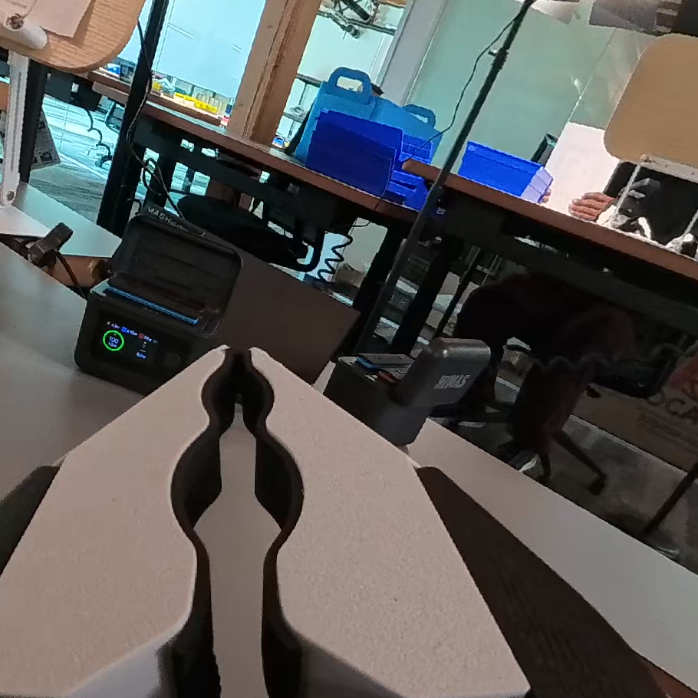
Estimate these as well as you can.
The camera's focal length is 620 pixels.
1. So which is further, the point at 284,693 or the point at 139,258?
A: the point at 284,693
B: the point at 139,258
B
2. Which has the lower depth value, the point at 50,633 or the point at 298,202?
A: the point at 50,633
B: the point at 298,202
A
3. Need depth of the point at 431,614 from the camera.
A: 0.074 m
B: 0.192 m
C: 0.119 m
A
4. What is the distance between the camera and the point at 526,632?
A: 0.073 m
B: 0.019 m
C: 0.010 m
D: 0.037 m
A
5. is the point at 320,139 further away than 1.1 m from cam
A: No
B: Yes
B
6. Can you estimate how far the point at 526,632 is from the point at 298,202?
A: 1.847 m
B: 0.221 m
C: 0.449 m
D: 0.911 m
A
